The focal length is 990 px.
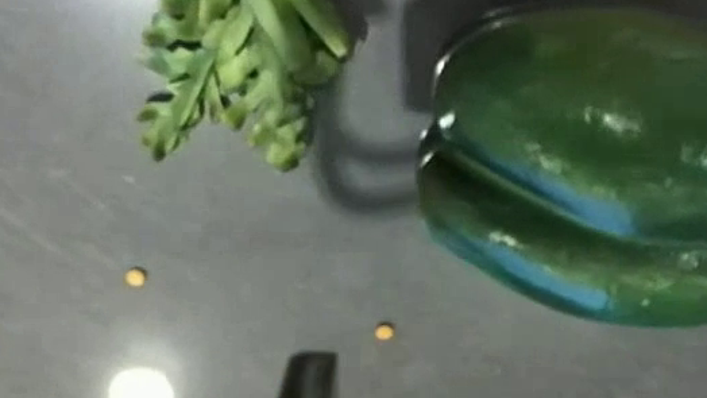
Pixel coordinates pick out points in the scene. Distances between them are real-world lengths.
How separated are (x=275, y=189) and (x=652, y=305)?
12.0 centimetres

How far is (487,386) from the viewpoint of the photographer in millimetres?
320

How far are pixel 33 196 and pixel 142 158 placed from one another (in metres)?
0.035

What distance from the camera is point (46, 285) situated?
0.310m

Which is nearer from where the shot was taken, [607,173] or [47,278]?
[607,173]

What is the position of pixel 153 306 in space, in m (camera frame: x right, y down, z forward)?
(-0.062, 0.034, 0.312)

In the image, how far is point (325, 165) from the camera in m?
0.293

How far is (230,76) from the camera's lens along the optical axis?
0.265 meters

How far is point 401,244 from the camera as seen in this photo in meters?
0.302

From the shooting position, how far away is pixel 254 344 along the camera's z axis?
316 millimetres

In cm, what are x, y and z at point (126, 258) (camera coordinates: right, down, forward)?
(-6.9, 1.8, 30.6)

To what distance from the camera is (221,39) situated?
0.858 feet

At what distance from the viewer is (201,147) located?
0.292 m

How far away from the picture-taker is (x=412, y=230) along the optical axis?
300mm

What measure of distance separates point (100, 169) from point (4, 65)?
0.123 feet

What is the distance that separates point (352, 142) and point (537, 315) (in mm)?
81

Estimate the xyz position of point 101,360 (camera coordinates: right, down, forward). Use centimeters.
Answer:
(-8.0, 5.2, 31.9)

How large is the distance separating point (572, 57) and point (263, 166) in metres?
0.109

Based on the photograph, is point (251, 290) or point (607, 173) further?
point (251, 290)

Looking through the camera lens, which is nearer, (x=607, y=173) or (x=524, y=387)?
(x=607, y=173)

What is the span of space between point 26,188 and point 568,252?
16.4cm
